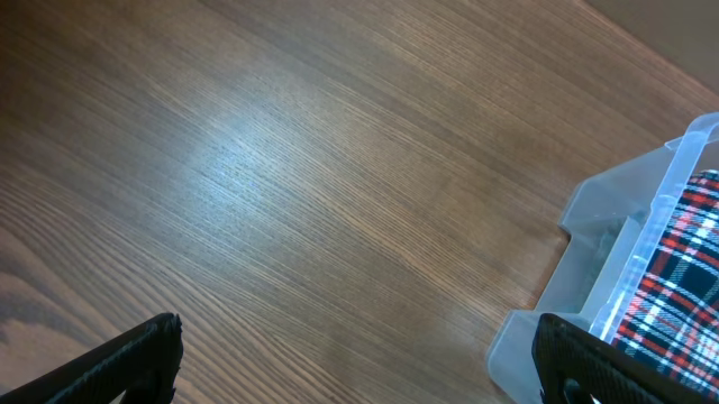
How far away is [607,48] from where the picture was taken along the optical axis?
0.424m

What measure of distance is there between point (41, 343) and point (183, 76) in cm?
27.1

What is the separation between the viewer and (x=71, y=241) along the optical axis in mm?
325

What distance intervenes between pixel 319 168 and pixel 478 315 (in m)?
0.213

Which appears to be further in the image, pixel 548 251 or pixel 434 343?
pixel 548 251

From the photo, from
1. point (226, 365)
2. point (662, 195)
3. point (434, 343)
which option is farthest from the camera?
point (434, 343)

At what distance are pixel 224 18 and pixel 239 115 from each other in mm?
107

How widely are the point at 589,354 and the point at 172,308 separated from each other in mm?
339

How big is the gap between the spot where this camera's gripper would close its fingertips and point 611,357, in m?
0.056

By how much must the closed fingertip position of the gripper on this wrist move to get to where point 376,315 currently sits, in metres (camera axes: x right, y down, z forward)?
(0.017, 0.074, 0.252)

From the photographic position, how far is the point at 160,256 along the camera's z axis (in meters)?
0.332

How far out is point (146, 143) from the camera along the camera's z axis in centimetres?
34.6

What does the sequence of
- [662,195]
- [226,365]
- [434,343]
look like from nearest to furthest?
[662,195] → [226,365] → [434,343]

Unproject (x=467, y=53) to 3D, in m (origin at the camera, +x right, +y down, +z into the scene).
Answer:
(0.119, -0.166, 0.402)

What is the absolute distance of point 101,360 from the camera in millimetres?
68

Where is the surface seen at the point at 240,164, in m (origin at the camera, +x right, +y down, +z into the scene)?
(-0.116, -0.037, 0.353)

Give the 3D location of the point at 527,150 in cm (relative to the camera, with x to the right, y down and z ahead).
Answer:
(18.0, -5.6, 39.2)

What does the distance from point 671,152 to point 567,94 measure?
0.161 metres

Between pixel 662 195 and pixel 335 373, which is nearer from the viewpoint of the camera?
pixel 662 195

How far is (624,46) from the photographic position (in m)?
0.427

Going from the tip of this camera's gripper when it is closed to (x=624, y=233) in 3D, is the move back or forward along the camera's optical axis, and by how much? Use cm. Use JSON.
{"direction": "forward", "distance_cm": 17.0}

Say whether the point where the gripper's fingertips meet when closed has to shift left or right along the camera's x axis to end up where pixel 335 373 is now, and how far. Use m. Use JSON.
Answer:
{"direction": "left", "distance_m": 0.022}

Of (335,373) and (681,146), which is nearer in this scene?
(681,146)

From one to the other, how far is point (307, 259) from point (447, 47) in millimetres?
274

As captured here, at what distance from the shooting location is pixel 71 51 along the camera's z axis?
0.351 m

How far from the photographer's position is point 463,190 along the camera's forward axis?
0.376 metres

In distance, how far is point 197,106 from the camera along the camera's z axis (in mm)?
357
